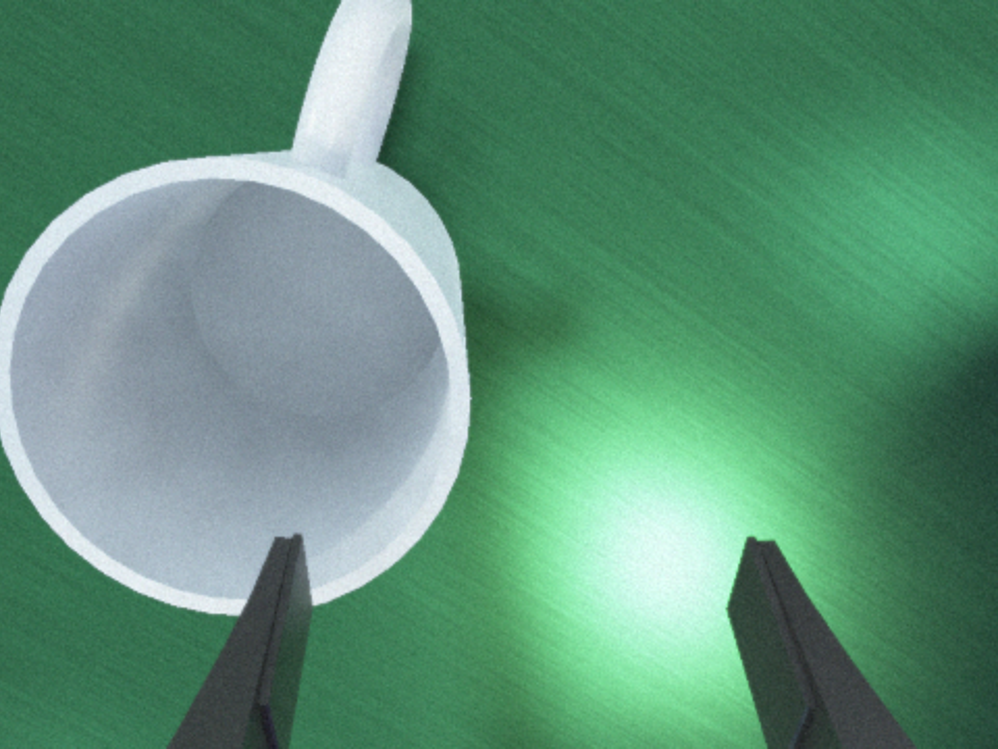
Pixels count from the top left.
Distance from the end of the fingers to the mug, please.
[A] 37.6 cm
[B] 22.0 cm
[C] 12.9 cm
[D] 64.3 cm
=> C
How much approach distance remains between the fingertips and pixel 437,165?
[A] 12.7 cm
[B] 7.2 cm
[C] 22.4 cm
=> A
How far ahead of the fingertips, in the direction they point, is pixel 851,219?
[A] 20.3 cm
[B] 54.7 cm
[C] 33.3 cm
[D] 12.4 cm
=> D
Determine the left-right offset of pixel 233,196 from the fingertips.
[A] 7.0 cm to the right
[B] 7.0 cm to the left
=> B
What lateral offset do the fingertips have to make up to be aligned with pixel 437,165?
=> 1.6 cm to the left
